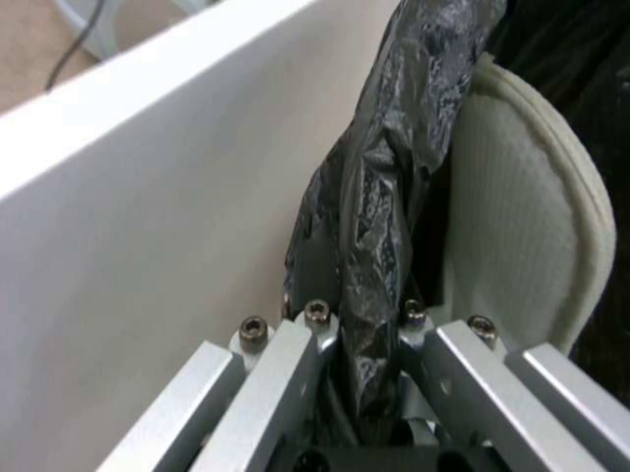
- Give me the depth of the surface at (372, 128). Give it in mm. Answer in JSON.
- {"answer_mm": 97}
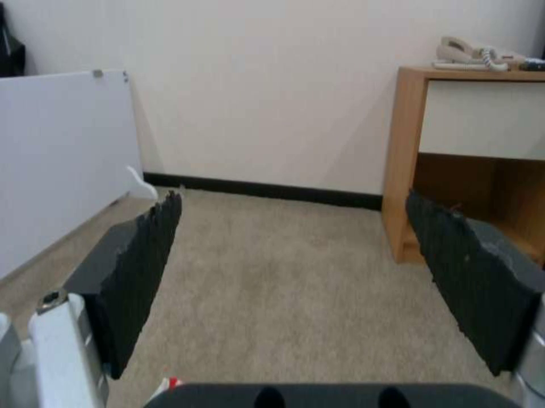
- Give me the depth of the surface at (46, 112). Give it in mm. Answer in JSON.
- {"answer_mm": 863}
